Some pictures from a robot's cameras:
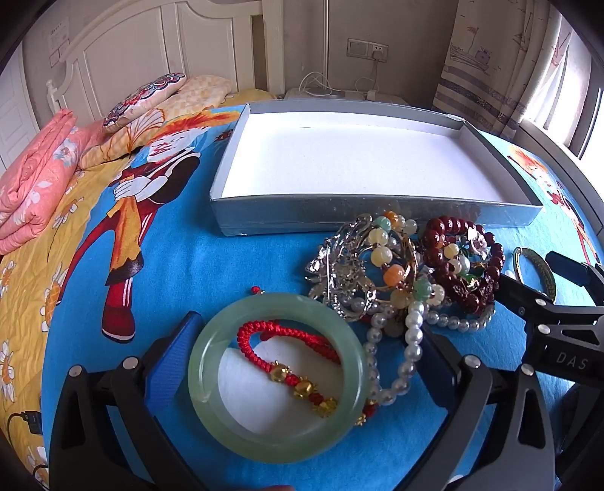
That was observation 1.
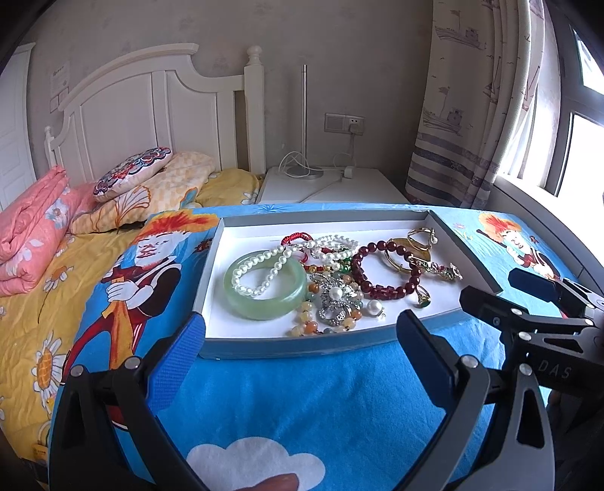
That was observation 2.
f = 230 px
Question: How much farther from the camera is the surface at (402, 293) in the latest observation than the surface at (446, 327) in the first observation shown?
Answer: 9.6 cm

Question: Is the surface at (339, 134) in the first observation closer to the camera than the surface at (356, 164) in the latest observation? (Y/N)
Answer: Y

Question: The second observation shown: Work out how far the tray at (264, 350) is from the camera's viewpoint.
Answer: 15.1 cm

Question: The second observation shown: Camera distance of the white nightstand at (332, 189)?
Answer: 78.1 cm

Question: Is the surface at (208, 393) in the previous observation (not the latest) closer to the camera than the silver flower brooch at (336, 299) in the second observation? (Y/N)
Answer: Y

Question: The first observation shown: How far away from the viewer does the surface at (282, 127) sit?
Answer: 23.5 cm

